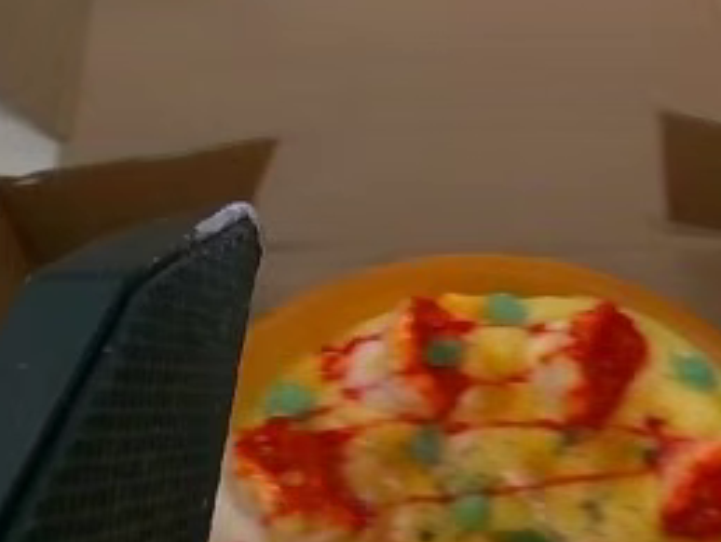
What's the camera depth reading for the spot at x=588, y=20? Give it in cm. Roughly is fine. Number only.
35
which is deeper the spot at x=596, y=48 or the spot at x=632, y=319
spot at x=596, y=48
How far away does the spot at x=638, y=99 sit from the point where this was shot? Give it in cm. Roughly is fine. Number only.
33
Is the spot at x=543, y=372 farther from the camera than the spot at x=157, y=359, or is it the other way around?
spot at x=543, y=372
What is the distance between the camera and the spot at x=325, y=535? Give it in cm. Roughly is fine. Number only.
24
